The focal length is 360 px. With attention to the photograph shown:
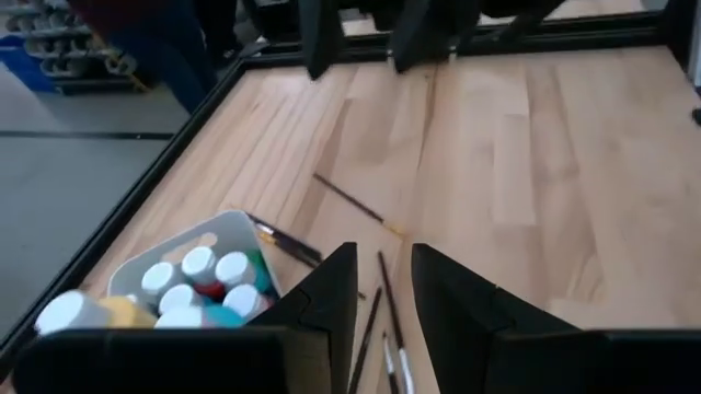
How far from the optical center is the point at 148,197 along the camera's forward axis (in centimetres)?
52.3

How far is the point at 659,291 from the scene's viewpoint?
0.993ft

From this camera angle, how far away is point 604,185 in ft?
1.260

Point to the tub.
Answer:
(164, 261)

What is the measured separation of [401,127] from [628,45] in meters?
0.376

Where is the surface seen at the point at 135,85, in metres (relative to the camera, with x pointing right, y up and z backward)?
(-1.672, 0.876, -2.691)

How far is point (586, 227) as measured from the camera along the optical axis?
355mm

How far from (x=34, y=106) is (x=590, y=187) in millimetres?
3969

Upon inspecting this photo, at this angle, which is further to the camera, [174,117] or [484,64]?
[174,117]

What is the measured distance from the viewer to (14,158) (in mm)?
2434

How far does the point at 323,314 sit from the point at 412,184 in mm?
385

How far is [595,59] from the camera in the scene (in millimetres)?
535

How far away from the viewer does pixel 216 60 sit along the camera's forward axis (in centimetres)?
280.5

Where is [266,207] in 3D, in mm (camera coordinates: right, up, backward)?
(-113, -9, -462)

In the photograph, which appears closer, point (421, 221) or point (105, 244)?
point (421, 221)

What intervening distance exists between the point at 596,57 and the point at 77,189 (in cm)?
251.7

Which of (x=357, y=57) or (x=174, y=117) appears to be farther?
(x=174, y=117)

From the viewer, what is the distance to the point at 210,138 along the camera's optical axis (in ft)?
1.945
